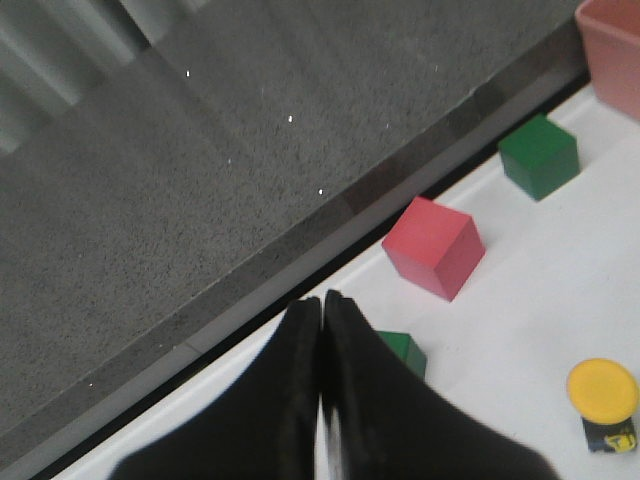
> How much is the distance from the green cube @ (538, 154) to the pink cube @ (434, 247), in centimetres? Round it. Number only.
13
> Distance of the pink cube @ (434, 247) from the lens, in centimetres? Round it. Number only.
42
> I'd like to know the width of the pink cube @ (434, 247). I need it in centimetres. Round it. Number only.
8
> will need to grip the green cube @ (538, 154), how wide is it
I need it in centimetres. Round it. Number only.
6
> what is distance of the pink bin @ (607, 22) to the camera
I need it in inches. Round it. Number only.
18
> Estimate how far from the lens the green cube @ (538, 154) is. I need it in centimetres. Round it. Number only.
44
